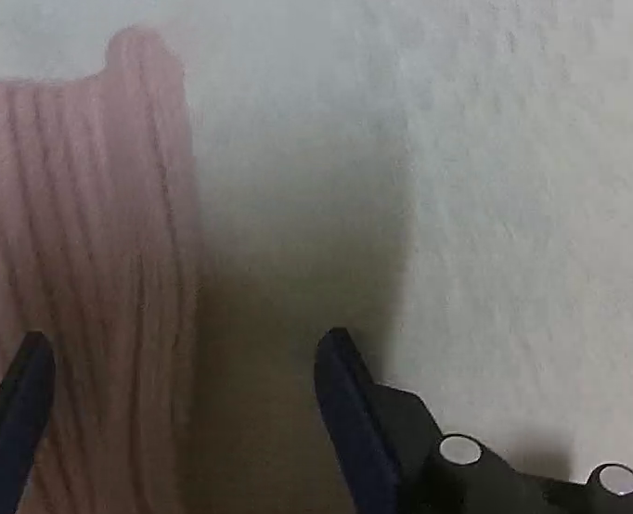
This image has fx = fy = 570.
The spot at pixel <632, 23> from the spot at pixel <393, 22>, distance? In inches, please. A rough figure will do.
2 inches
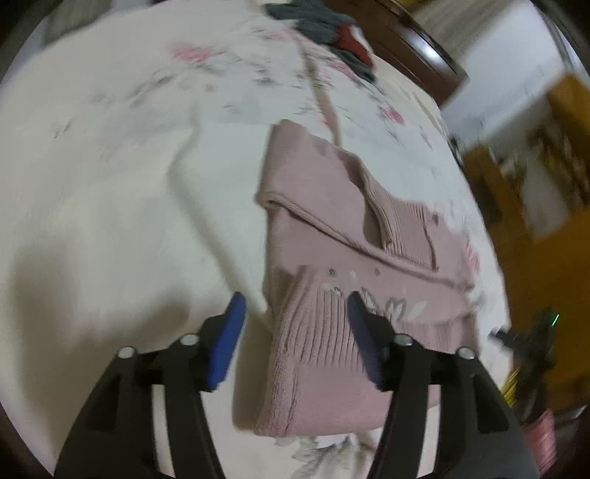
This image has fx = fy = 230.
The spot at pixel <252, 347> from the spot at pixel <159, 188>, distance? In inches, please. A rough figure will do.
6 inches
